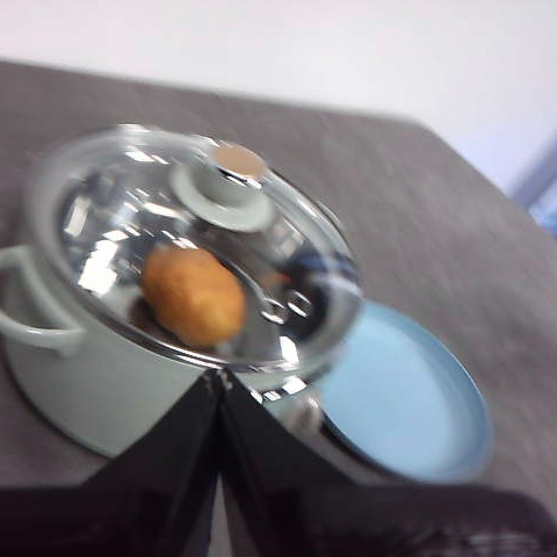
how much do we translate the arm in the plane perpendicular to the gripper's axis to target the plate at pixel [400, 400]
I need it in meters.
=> Right by 0.174 meters, down by 0.212 meters.
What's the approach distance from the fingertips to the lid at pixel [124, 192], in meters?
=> 0.296 meters.
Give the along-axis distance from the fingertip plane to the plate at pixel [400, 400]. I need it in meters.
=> 0.315 meters.
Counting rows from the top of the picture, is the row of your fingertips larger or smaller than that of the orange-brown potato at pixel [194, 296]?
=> Larger.
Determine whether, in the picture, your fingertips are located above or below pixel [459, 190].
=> Below.
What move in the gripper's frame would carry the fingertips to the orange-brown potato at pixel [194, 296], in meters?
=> Left by 0.016 meters, down by 0.066 meters, forward by 0.220 meters.
